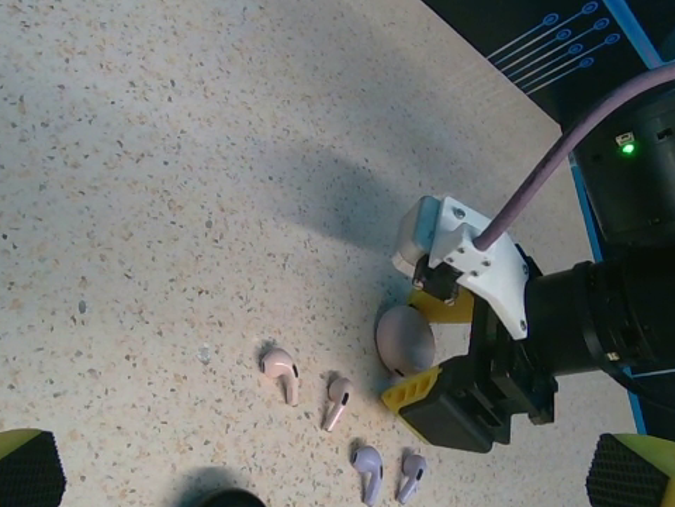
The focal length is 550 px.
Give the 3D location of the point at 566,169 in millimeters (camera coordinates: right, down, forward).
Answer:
(334, -123, 814)

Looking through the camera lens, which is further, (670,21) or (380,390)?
(670,21)

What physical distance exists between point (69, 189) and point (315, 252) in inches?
6.13

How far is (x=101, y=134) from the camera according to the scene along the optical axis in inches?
10.33

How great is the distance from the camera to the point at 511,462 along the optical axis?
1.475 feet

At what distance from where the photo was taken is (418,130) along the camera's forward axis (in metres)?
0.507

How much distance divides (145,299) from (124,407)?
5.0cm

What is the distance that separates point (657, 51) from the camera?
726 mm

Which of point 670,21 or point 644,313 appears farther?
point 670,21

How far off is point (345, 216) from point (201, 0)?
168 millimetres

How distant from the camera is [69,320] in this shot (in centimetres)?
22.4

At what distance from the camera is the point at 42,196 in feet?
0.760

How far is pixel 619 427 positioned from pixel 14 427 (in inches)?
26.10

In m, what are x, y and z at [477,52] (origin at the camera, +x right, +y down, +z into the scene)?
(0.174, -0.250, 0.691)

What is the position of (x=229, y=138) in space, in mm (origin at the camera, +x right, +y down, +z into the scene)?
(-65, -68, 326)

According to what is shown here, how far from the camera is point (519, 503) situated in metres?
0.441

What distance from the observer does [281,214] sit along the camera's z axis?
0.339 metres

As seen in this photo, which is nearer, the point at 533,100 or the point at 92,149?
the point at 92,149

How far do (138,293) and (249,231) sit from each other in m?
0.083

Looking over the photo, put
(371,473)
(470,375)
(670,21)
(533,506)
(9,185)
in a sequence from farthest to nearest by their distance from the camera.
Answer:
(670,21) > (533,506) > (371,473) > (470,375) > (9,185)

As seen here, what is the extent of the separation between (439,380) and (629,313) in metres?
0.101

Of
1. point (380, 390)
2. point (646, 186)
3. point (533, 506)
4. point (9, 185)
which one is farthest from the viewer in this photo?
point (533, 506)

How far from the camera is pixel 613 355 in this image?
0.280 metres
